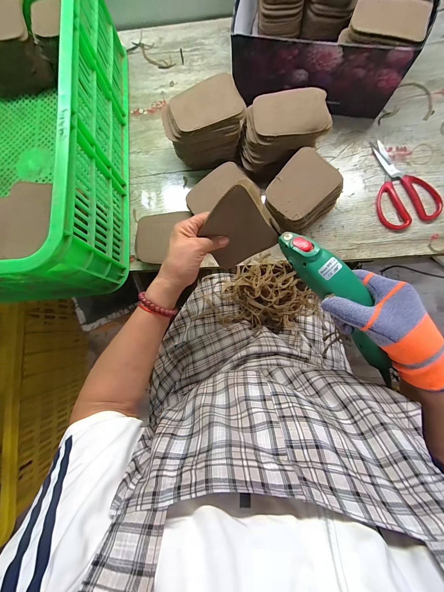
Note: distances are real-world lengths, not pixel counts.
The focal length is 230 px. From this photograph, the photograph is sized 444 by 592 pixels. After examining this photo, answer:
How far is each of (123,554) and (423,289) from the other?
120.4 centimetres

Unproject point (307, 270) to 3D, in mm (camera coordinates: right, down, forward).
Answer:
(97, -29, 262)

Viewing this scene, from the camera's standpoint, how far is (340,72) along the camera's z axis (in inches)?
16.15

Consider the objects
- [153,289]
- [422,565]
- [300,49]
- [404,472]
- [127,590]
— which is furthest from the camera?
[300,49]

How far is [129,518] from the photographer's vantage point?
0.156 m

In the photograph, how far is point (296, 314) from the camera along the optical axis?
0.490 metres

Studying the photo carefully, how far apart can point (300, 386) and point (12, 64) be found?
86.6 centimetres

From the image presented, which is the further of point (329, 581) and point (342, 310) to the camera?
point (342, 310)

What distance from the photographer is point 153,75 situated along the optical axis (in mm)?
548

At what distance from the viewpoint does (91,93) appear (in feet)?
1.273

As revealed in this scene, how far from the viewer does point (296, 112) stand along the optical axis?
15.08 inches

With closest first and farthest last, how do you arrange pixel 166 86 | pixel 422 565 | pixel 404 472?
pixel 422 565 → pixel 404 472 → pixel 166 86

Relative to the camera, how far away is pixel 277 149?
16.18 inches

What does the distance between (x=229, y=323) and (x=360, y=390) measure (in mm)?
254

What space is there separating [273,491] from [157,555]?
0.261 ft

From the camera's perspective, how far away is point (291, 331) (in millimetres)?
483

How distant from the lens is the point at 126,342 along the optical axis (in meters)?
0.305

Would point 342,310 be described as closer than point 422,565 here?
No

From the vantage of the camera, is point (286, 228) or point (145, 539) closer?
point (145, 539)

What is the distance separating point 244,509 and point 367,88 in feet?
2.143

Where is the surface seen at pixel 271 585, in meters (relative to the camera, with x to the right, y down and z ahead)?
(0.028, 0.165, 0.131)

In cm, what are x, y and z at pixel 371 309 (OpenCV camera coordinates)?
(15.8, 1.4, 24.3)

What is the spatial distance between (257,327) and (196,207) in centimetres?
27.1
